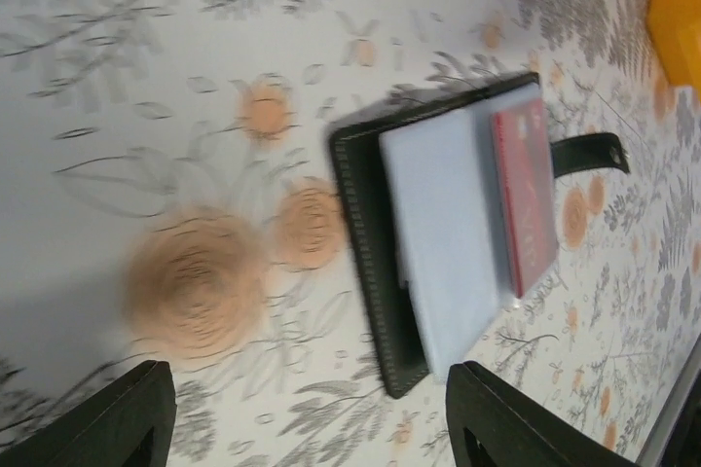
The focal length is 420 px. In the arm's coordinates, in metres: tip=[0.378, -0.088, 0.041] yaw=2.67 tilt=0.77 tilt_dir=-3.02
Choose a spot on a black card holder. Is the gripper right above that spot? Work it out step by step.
Black card holder: pixel (590, 151)
Going straight down, the gripper lands at: (238, 348)
Gap right in the picture ≈ 0.202 m
Gap up in the picture ≈ 0.071 m
Picture right, in the arm's axes = (cos(yaw), sin(yaw)) = (cos(2.67), sin(2.67)) = (-0.891, 0.454)
Picture up, in the arm's axes = (-sin(yaw), cos(yaw)) = (-0.454, -0.891)
Move = gap right × picture right + gap up × picture up = 0.202 × (-0.891, 0.454) + 0.071 × (-0.454, -0.891) = (-0.212, 0.028) m
New position = tip + move = (0.378, -0.088) + (-0.212, 0.028) = (0.166, -0.060) m
Distance to move = √((-0.212)² + 0.028²) = 0.214 m
Lined up (within 0.02 m)? 0.214 ≥ 0.02, so no
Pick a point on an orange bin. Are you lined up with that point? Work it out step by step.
Orange bin: pixel (685, 48)
Going straight down, the gripper lands at: (238, 348)
Gap right in the picture ≈ 0.382 m
Gap up in the picture ≈ 0.166 m
Picture right, in the arm's axes = (cos(yaw), sin(yaw)) = (cos(2.67), sin(2.67)) = (-0.891, 0.454)
Picture up, in the arm's axes = (-sin(yaw), cos(yaw)) = (-0.454, -0.891)
Move = gap right × picture right + gap up × picture up = 0.382 × (-0.891, 0.454) + 0.166 × (-0.454, -0.891) = (-0.416, 0.026) m
New position = tip + move = (0.378, -0.088) + (-0.416, 0.026) = (-0.038, -0.062) m
Distance to move = √((-0.416)² + 0.026²) = 0.417 m
Lined up (within 0.02 m)? 0.417 ≥ 0.02, so no
